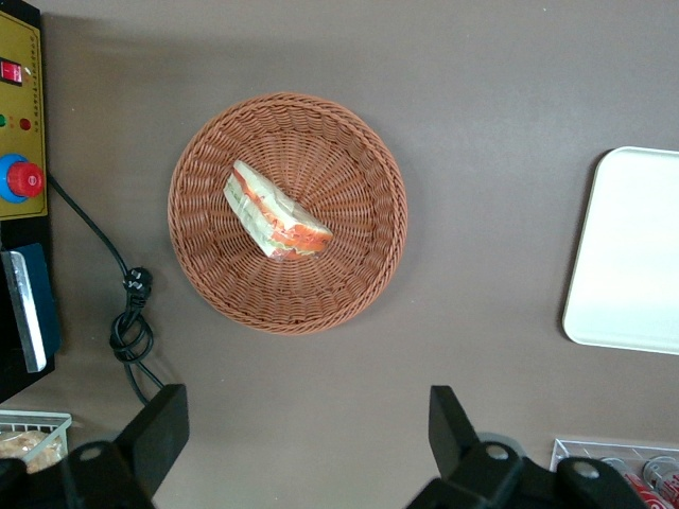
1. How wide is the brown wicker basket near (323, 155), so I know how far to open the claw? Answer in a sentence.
The width across the brown wicker basket near (323, 155) works out to 0.288 m.
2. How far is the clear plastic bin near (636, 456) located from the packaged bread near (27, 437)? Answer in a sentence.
As the crow flies, the clear plastic bin near (636, 456) to the packaged bread near (27, 437) is 0.891 m.
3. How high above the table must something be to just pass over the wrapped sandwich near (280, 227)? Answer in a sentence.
The top of the wrapped sandwich near (280, 227) is 0.125 m above the table.
